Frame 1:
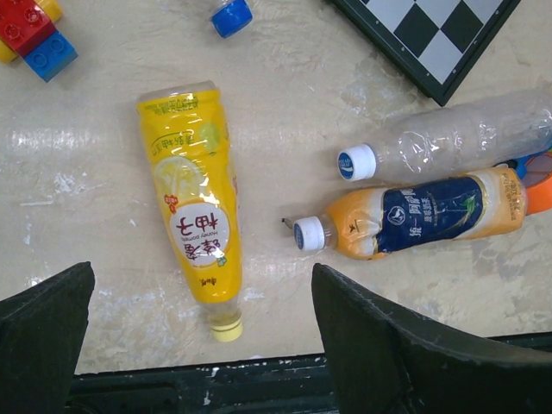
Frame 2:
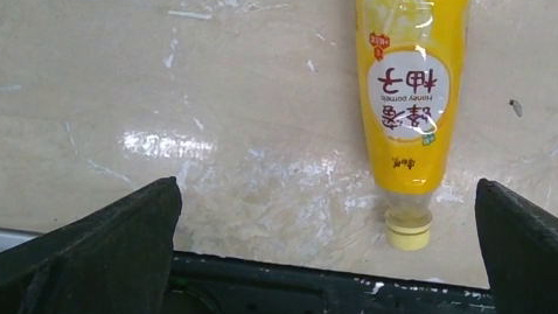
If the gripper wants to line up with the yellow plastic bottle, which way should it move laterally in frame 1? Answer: Left.
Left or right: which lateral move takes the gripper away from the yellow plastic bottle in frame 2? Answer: Left.
